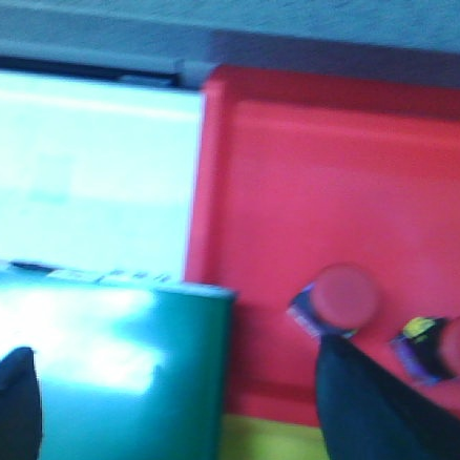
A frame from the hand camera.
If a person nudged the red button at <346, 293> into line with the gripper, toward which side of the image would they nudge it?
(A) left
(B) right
(A) left
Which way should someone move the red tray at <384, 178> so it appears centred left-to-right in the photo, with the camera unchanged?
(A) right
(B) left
(B) left
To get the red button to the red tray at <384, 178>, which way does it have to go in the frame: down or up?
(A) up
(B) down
(A) up
